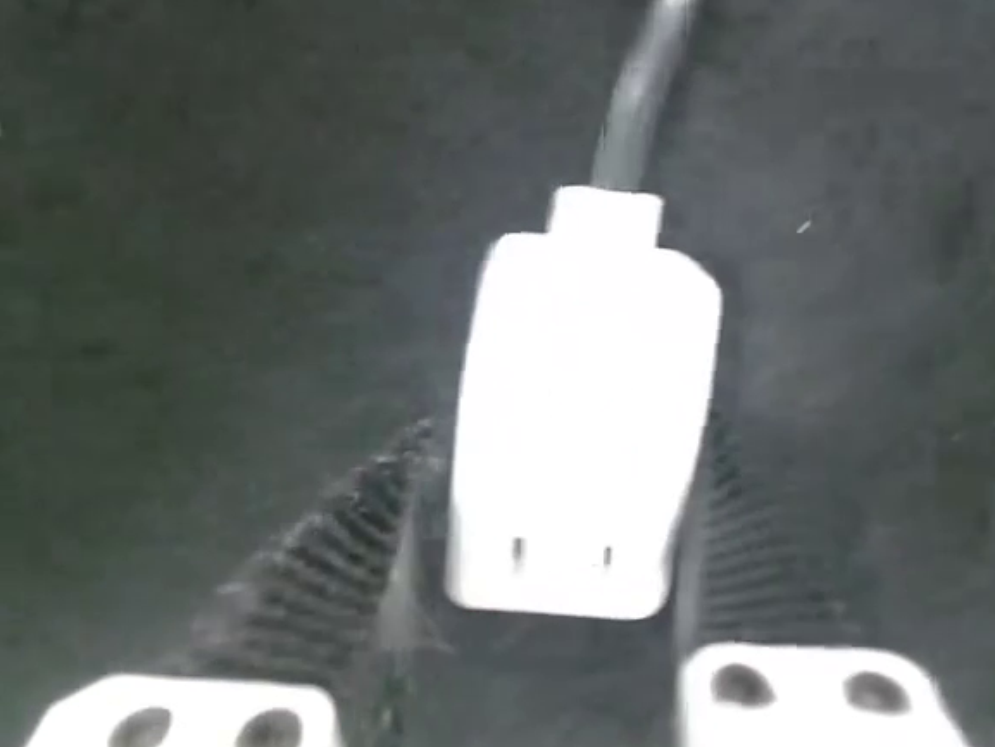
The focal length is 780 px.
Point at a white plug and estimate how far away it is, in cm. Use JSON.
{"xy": [595, 325], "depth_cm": 9.8}
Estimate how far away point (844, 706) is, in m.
0.075
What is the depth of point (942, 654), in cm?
13.6
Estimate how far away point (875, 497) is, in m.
0.126
